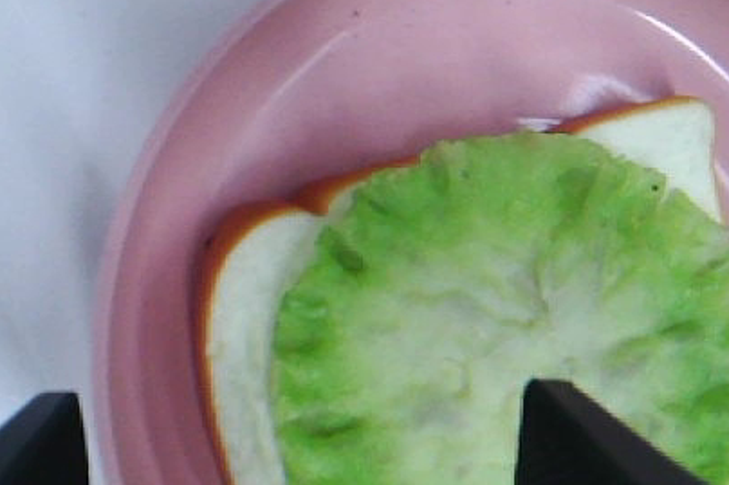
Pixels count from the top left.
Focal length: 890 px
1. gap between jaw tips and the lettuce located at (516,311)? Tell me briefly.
9.7 centimetres from the fingertips.
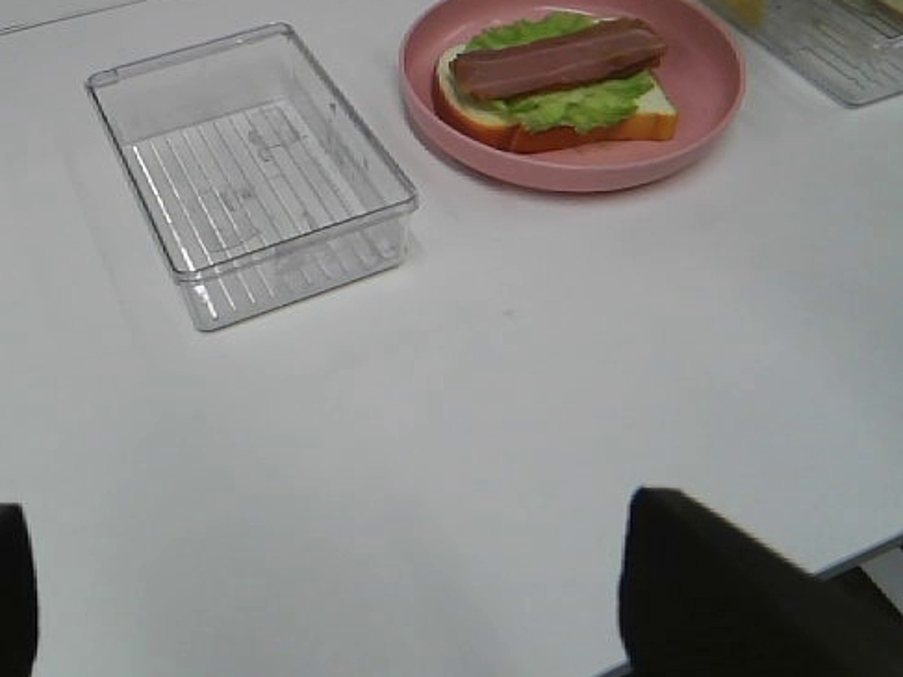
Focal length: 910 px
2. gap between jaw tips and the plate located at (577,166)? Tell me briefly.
43.3 centimetres from the fingertips.
